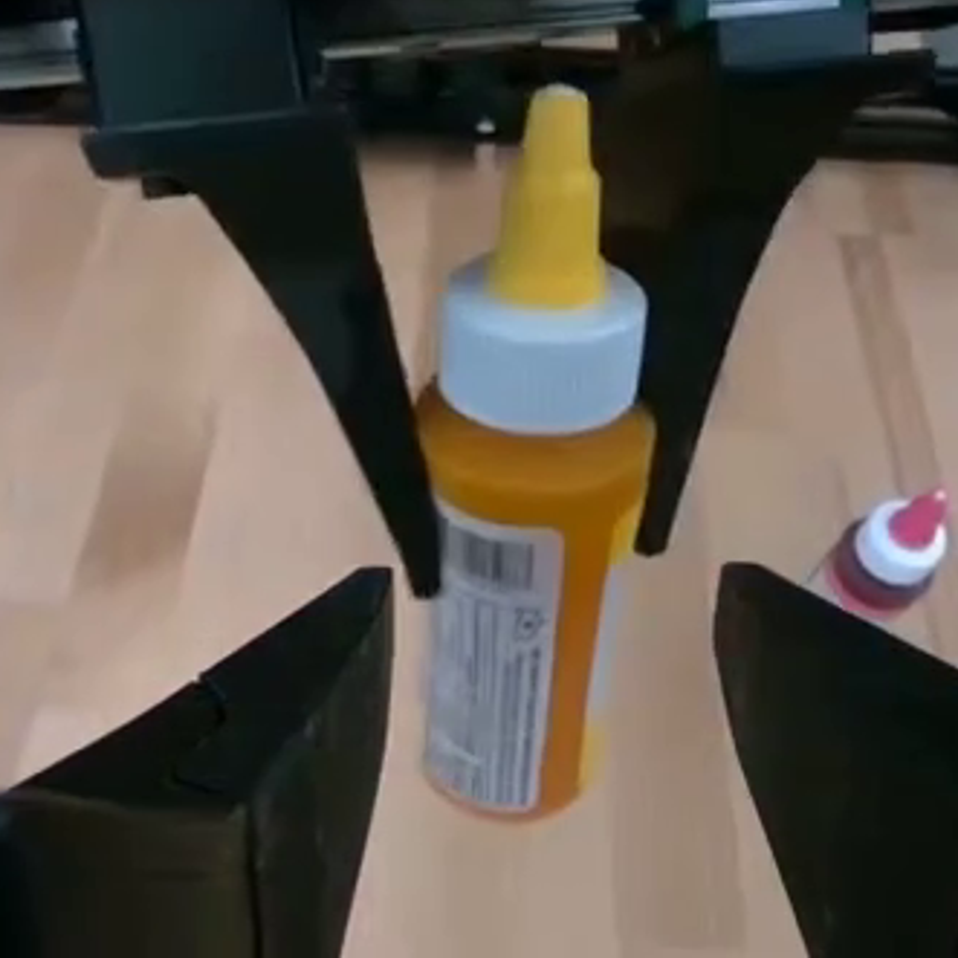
The approach-axis offset between the TCP and the orange bottle is 0.02 m.
To aim directly at the orange bottle, the end effector must shift, in its own camera frame, up.
